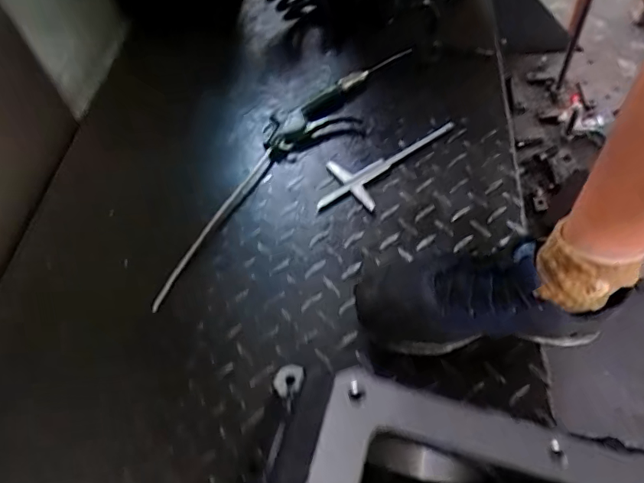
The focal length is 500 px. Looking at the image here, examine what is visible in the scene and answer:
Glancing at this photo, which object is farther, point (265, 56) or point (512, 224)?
point (265, 56)

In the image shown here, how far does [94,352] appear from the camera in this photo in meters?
0.535

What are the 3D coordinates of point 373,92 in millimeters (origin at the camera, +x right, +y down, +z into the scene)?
(74, -213, 715)

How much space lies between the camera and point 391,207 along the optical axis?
24.02 inches

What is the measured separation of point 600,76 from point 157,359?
0.984 metres

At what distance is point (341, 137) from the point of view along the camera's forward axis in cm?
68.4

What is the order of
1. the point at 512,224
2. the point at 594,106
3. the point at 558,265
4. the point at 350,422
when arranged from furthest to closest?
the point at 594,106
the point at 512,224
the point at 558,265
the point at 350,422

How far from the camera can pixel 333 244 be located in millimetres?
593

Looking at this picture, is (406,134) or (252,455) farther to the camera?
(406,134)

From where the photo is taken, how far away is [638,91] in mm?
315

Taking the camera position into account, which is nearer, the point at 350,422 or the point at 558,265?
the point at 350,422

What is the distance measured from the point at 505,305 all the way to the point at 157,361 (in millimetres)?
356

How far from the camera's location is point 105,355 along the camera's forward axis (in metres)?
0.533

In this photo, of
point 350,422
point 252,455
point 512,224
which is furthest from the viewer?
point 512,224

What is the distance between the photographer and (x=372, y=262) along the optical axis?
578mm

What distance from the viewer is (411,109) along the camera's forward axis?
2.308 ft

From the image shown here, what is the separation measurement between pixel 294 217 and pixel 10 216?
524 millimetres

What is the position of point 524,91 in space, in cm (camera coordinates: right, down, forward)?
(41.9, -31.2, 103.4)

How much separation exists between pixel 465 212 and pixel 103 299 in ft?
1.426

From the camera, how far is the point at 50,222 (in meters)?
0.628

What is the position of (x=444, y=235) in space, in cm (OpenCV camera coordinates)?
(14.4, -0.8, 58.5)

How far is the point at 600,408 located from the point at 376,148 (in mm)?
511

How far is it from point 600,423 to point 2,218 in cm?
98.5
